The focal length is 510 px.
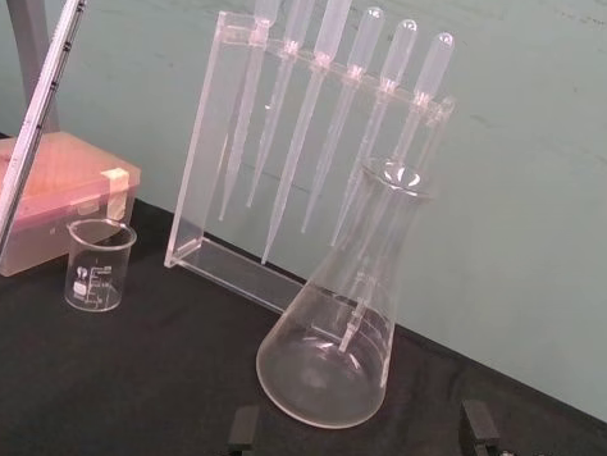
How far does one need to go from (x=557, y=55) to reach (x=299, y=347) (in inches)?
17.69

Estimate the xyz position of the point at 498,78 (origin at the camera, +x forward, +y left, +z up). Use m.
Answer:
(0.569, -0.223, 0.171)

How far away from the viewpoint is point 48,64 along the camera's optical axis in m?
0.152

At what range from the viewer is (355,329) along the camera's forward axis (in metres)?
0.301

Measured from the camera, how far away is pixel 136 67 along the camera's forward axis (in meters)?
0.749

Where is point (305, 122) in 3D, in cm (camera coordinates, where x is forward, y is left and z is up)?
(35.2, -0.2, 7.3)

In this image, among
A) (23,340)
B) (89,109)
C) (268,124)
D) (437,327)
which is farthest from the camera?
(89,109)

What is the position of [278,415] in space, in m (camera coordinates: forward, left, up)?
(0.296, 0.015, -0.111)

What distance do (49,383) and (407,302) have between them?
503mm

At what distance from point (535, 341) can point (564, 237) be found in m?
0.145

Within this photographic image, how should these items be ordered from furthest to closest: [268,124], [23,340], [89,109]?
[89,109]
[268,124]
[23,340]

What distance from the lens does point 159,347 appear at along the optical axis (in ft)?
1.044

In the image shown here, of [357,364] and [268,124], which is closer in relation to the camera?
[357,364]

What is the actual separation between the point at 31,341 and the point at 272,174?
408 mm

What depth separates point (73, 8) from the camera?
0.156 metres

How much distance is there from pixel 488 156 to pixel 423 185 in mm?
367

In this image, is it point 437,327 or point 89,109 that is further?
point 89,109

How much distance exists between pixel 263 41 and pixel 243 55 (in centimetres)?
1.6

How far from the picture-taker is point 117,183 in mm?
386

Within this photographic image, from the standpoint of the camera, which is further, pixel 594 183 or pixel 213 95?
pixel 594 183

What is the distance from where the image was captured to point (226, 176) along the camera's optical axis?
0.422m

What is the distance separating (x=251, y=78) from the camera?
0.352m

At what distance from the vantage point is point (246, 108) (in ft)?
1.216
